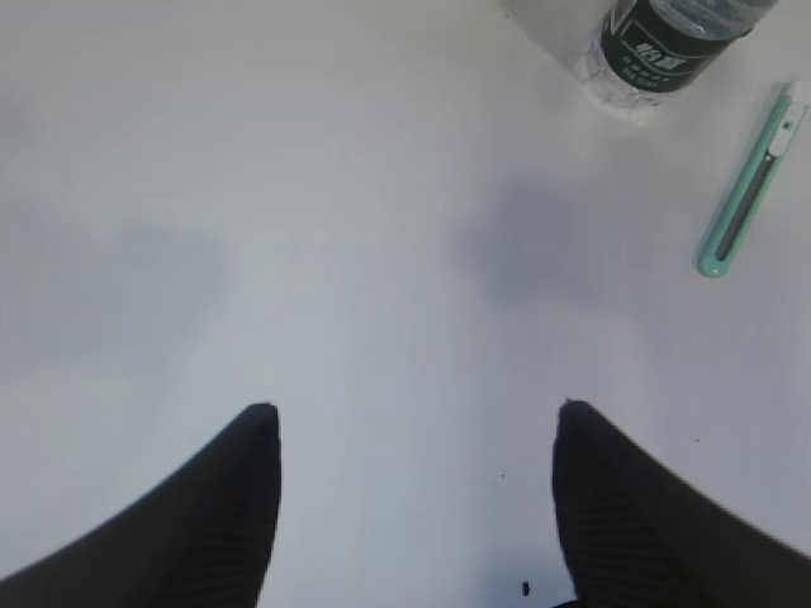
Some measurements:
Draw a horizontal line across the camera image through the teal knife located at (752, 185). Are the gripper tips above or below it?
below
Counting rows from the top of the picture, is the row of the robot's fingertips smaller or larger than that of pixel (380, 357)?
larger
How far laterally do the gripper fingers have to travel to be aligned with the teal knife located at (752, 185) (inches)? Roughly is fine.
right by 7
